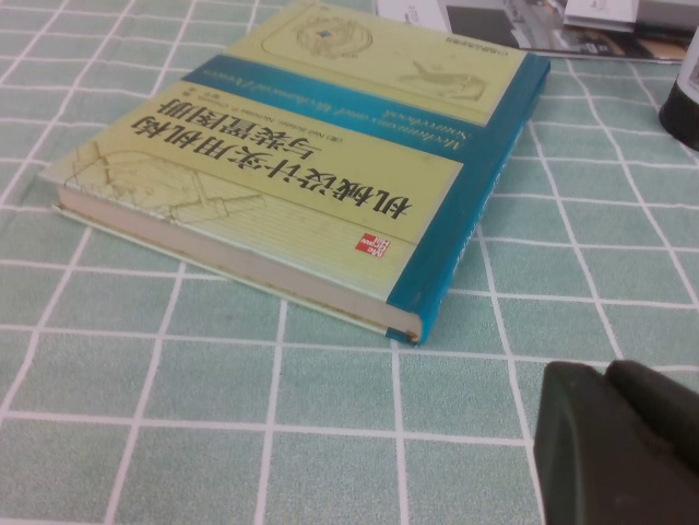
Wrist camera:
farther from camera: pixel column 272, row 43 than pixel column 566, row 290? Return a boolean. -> True
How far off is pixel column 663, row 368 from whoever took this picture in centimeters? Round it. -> 29
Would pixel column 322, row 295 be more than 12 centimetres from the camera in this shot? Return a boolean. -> True
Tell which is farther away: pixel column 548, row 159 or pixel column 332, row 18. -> pixel column 332, row 18
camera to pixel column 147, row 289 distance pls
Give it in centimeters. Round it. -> 30
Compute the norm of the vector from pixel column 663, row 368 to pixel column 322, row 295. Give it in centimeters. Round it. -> 15
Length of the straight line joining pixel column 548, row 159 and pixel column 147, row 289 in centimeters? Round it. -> 26
